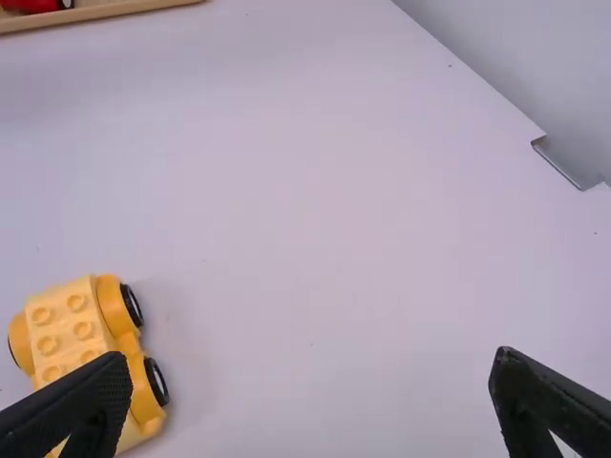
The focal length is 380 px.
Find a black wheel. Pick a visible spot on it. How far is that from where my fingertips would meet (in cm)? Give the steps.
Where the fingertips would meet: pixel (309, 370), depth ~ 9.5 cm
Black wheel: pixel (154, 372), depth ~ 19.3 cm
Ahead = object depth - fingertip depth = 19.3 - 9.5 = 9.8 cm
Right of the fingertips ~ -8.0 cm
Down from the fingertips ~ 3.8 cm
Distance = sqrt(ahead**2 + right**2 + down**2) = sqrt(9.8**2 + (-8.0)**2 + 3.8**2) = 13.2 cm
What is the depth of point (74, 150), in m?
0.294
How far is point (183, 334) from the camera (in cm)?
22.6
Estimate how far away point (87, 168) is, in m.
0.286
